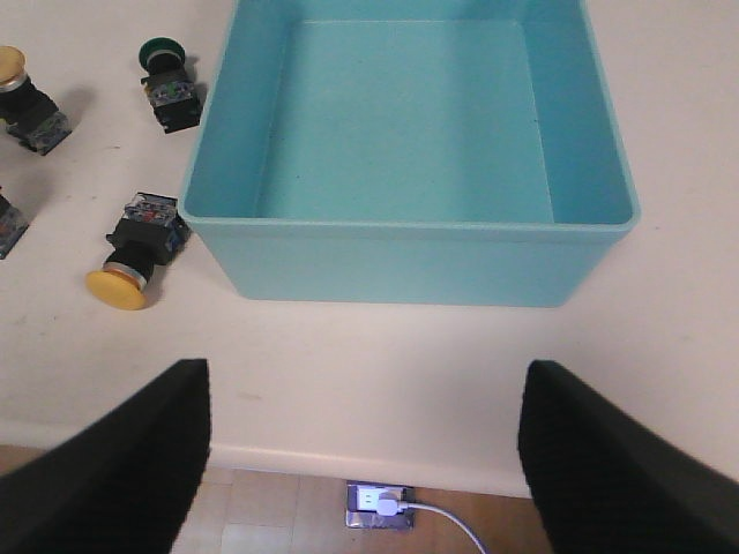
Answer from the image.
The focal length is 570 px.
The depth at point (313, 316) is 378 millimeters.
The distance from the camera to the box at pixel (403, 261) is 324 millimeters.
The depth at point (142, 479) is 85 millimeters.
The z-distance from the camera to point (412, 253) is 315 millimeters.
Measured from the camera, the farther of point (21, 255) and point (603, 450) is point (21, 255).
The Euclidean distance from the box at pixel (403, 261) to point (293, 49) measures 280 millimeters.
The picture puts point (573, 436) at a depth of 93 millimeters.
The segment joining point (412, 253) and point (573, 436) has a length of 224 millimeters.
